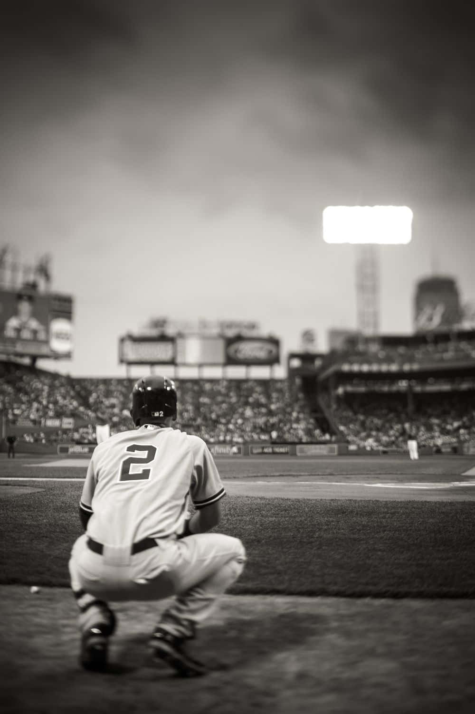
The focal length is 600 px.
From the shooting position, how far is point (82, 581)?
10.7 feet

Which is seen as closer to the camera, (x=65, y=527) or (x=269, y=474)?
(x=65, y=527)

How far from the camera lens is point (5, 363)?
55.1 metres

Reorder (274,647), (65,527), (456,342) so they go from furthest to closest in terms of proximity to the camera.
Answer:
(456,342) → (65,527) → (274,647)

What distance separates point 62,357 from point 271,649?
54772 mm

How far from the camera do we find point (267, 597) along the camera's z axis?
15.6 feet

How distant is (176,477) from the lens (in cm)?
348

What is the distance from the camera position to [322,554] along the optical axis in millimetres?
6273

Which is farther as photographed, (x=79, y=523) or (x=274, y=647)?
(x=79, y=523)

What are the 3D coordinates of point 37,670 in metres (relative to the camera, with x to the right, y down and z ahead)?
(-1.06, 1.66, 3.20)

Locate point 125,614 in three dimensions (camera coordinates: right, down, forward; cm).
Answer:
(-79, 181, 425)

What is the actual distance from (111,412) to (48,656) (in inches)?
1863

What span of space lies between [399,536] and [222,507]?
353 centimetres

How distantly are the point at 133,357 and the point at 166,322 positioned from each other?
472 cm

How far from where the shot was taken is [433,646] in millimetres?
3594

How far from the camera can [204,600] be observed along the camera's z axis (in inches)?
132

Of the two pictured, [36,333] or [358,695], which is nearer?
[358,695]

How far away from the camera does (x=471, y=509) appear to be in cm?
1021

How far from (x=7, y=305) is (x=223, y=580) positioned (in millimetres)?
53580

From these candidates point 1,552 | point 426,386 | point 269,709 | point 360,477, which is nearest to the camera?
point 269,709

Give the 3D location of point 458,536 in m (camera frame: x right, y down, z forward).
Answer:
(2.72, 2.21, 7.43)

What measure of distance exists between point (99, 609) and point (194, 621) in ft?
1.71

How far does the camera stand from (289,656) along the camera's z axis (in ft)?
11.2
